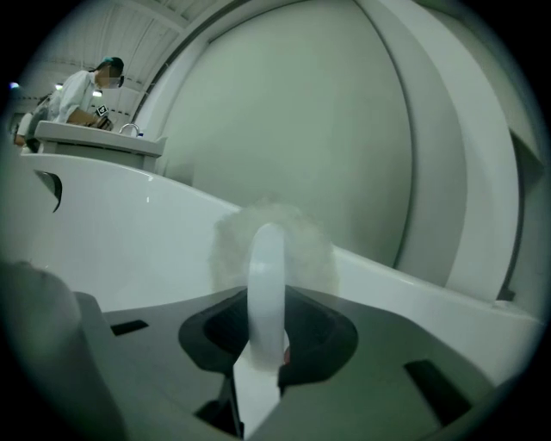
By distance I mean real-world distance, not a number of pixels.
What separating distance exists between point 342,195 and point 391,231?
150mm

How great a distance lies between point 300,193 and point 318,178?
0.196 ft

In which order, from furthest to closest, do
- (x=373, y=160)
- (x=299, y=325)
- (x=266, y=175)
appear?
(x=266, y=175) > (x=373, y=160) > (x=299, y=325)

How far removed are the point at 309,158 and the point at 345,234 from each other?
0.22 metres

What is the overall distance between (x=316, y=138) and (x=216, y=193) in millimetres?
384

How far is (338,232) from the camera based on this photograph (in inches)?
11.73

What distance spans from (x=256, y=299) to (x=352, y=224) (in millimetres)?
283

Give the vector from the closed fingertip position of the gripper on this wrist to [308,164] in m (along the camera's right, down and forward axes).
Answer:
(0.094, -0.201, 0.216)

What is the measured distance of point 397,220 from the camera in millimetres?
242

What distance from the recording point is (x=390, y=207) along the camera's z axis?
0.25 m

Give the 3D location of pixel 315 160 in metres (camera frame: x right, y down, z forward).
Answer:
(0.104, -0.158, 0.315)

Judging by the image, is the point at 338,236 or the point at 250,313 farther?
the point at 338,236

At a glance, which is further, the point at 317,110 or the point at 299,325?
the point at 317,110

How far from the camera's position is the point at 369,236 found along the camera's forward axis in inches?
10.64

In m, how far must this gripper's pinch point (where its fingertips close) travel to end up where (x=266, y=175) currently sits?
0.33

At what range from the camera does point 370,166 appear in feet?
0.86

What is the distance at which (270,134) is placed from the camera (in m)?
0.37

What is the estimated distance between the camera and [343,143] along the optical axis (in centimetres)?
28.4

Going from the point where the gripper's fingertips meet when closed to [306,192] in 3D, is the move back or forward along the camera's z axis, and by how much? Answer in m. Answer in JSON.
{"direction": "forward", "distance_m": 0.221}

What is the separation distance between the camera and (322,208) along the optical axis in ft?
1.02

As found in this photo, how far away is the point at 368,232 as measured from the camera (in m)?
0.27

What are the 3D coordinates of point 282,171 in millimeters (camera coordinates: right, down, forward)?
(20, -138, 351)

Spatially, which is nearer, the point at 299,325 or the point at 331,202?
the point at 299,325

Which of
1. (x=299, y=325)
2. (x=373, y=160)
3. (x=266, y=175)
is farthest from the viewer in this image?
(x=266, y=175)

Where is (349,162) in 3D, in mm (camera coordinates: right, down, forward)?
(182, -145, 282)

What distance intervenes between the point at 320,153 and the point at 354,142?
3.68 inches
